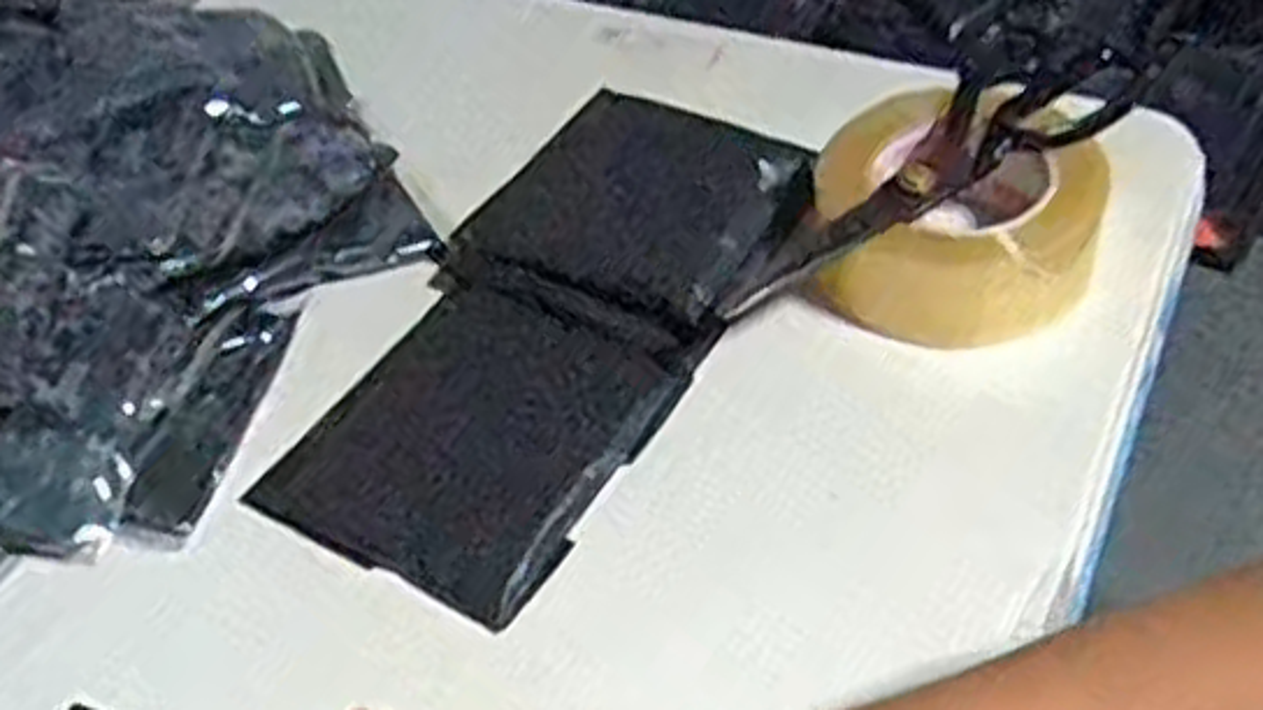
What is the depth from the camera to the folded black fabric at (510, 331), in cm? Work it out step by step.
Edge pixels: (725, 123), (369, 568)
True span across the line of sight ~ 25.7 cm
Span in the image = sqrt((725 - 369)**2 + (568 - 123)**2) = 570 px
Focal length ~ 1350 px
Depth = focal length * true span / span in the image = 1350 * 25.7 / 570 = 60.9 cm
